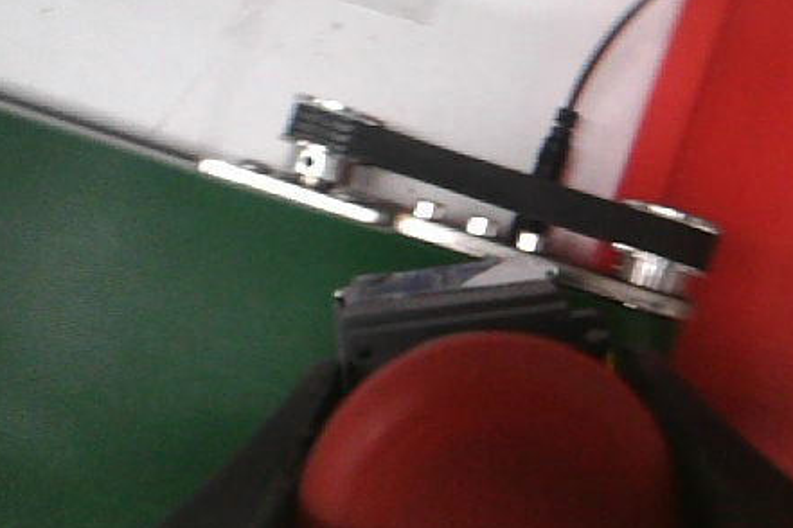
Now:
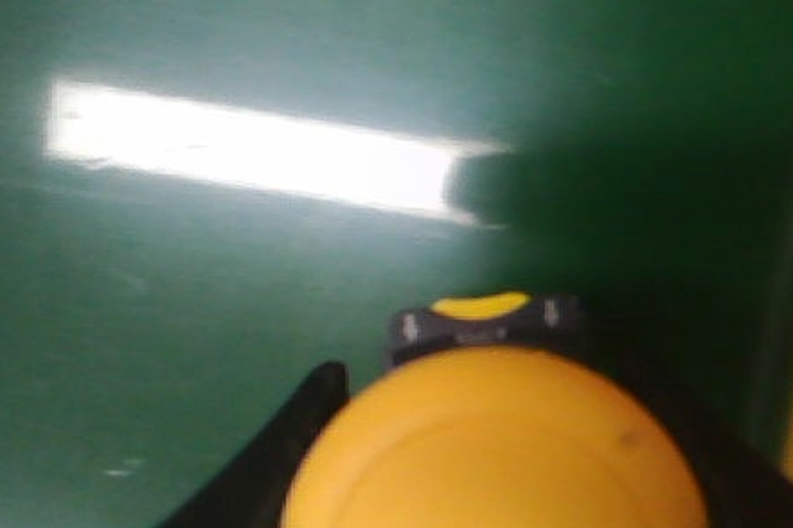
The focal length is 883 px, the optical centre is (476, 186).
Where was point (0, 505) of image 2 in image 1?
out of view
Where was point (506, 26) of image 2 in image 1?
hidden
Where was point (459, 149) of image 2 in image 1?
hidden
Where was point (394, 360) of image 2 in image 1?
on the gripper
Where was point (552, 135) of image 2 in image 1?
hidden
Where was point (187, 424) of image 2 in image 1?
out of view
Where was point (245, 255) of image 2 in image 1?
out of view
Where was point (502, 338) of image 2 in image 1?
on the gripper
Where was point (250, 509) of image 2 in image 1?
on the gripper
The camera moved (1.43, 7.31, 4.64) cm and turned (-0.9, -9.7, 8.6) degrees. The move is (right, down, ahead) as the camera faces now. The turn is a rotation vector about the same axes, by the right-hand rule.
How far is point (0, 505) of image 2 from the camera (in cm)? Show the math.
Match in image 1: out of view, so can't triangulate
Depth by eye ≈ 17.9 cm
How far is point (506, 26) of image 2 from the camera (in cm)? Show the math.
Match in image 1: hidden, so can't triangulate
Depth by eye ≈ 17.0 cm
